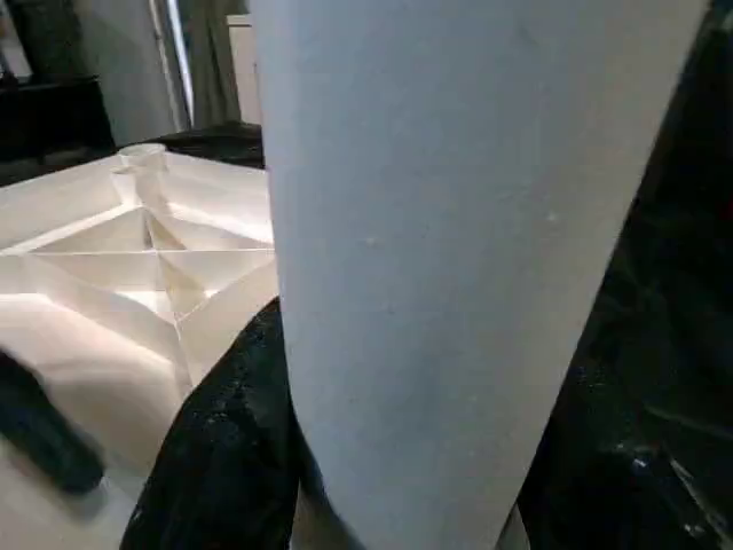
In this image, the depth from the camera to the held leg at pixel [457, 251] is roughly 5 cm.
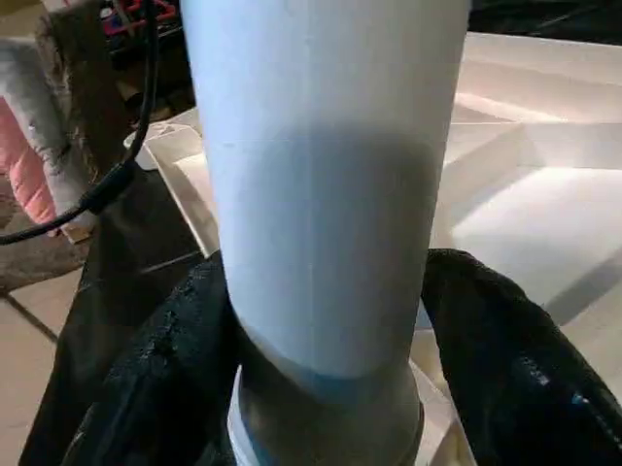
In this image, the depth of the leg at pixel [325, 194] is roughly 6 cm.
